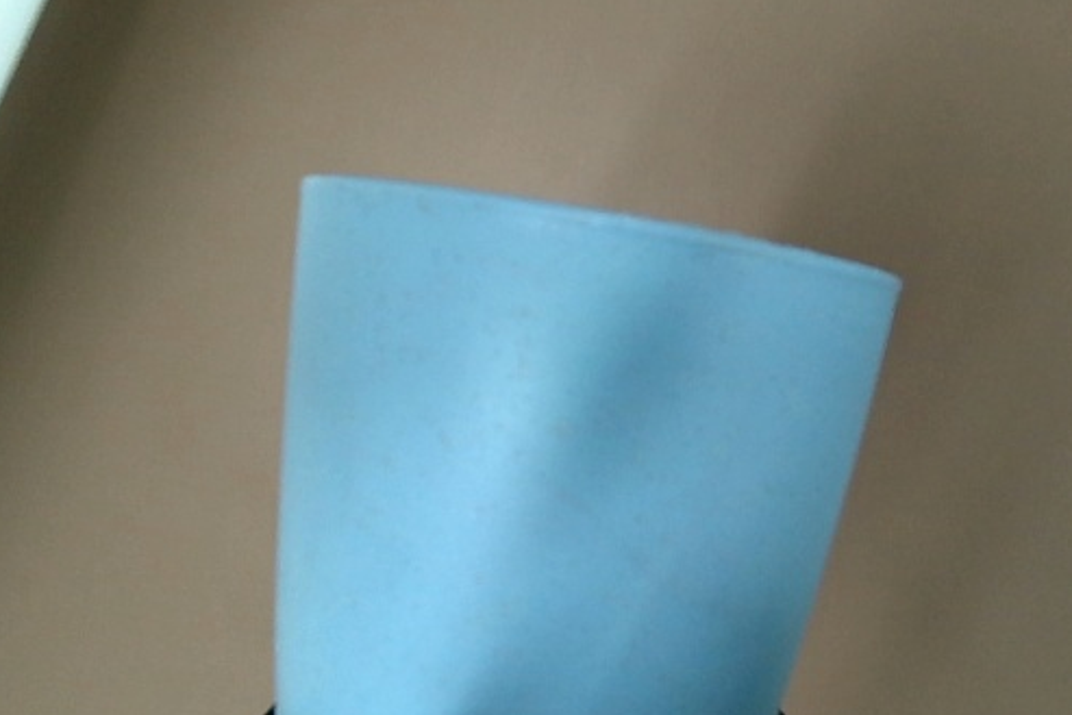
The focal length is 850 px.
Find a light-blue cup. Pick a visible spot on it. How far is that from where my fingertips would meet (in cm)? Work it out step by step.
Where the fingertips would meet: at (534, 688), depth ≈ 16.4 cm
Light-blue cup: at (572, 424), depth ≈ 12.9 cm
Forward = object depth − fingertip depth = 12.9 − 16.4 = -3.5 cm
Right of the fingertips ≈ 0.8 cm
Down from the fingertips ≈ -5.4 cm
Straight-line distance = √(forward² + right² + down²) = √((-3.5)² + 0.8² + (-5.4)²) = 6.5 cm
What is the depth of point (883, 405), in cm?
44.9
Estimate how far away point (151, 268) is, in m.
0.50
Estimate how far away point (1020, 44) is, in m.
0.44
